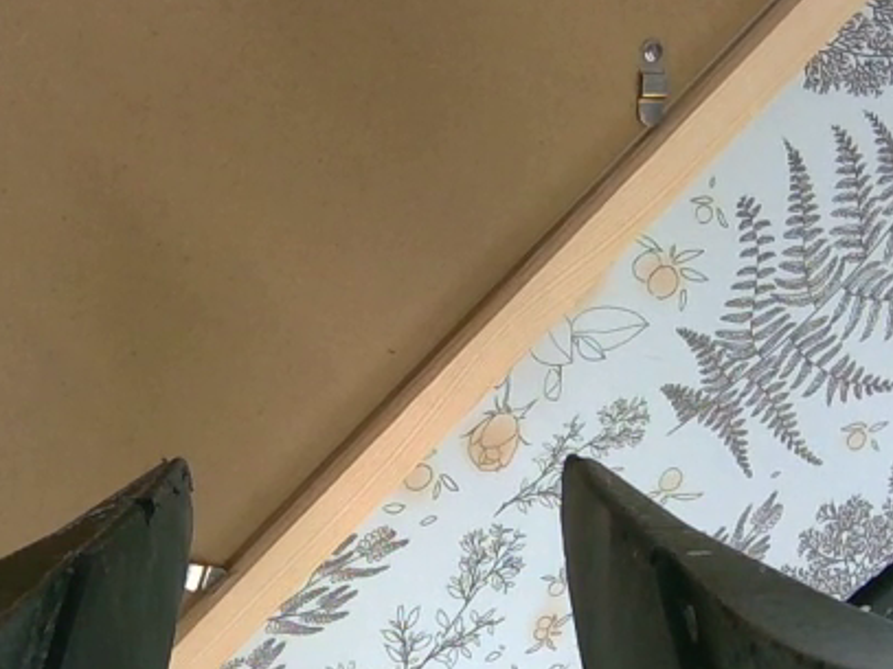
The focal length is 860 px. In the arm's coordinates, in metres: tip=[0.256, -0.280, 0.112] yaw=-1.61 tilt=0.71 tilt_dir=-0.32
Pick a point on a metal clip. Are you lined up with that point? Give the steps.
Metal clip: at (652, 91)
Going straight down, the gripper lands at: (298, 376)
Offset right in the image ≈ 0.101 m
Offset up in the image ≈ 0.079 m
Image right, in the arm's axes = (cos(yaw), sin(yaw)) = (cos(-1.61), sin(-1.61)) = (-0.039, -0.999)
Image up, in the arm's axes = (-sin(yaw), cos(yaw)) = (0.999, -0.039)
Move = offset right × image right + offset up × image up = 0.101 × (-0.039, -0.999) + 0.079 × (0.999, -0.039) = (0.075, -0.104) m
Target = tip + move = (0.256, -0.280) + (0.075, -0.104) = (0.331, -0.384) m
Distance to move = √(0.075² + (-0.104)²) = 0.128 m
Lined up (within 0.02 m)? 0.128 ≥ 0.02, so no
